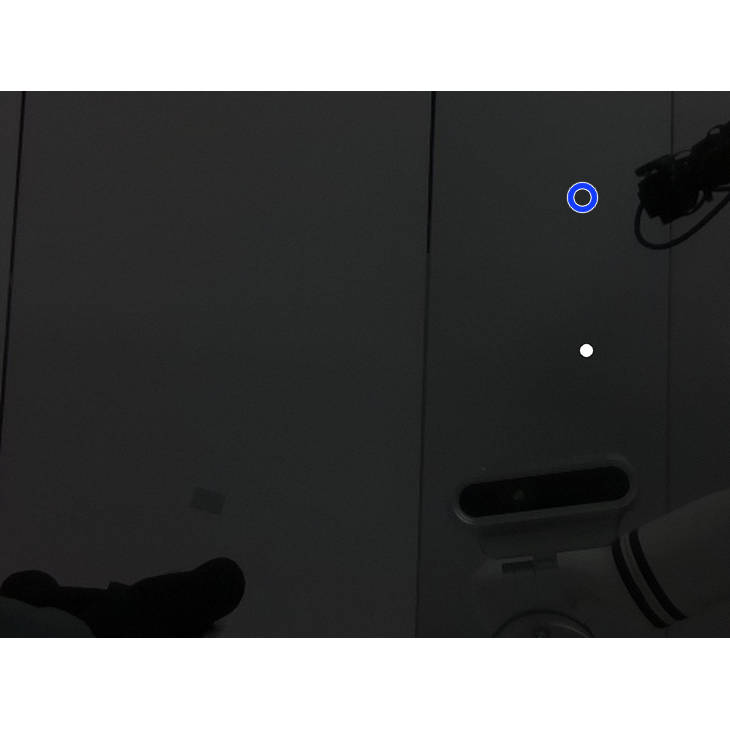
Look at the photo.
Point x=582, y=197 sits 1.52 m from the camera.
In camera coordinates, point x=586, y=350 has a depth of 1.49 m.
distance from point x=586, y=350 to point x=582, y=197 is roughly 0.26 m
